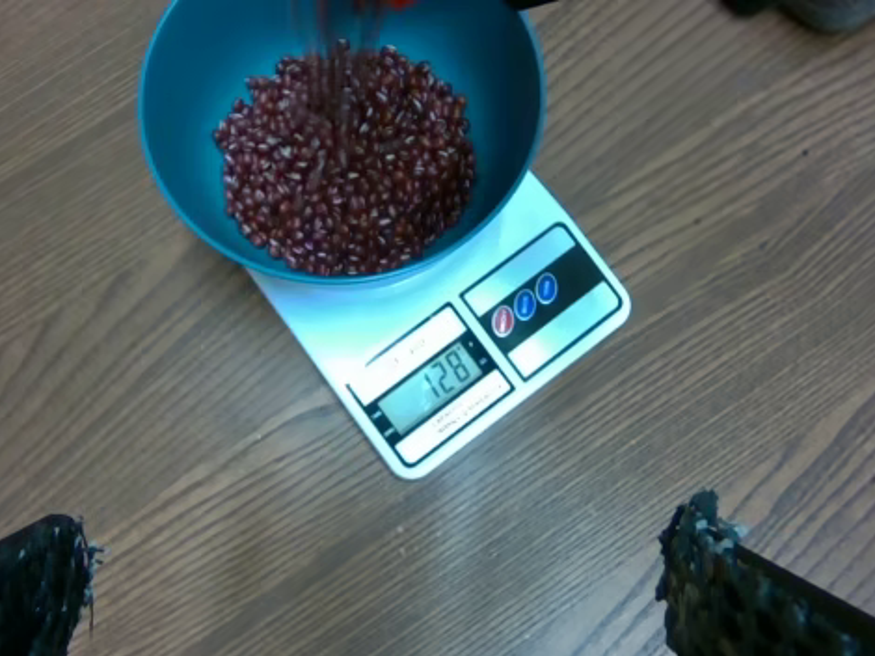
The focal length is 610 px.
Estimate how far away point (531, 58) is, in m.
0.25
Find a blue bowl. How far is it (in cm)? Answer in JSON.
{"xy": [220, 43], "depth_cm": 28.3}
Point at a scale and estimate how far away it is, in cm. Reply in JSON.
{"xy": [436, 345], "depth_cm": 30.7}
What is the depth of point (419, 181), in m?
0.29
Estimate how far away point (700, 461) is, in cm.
31.1
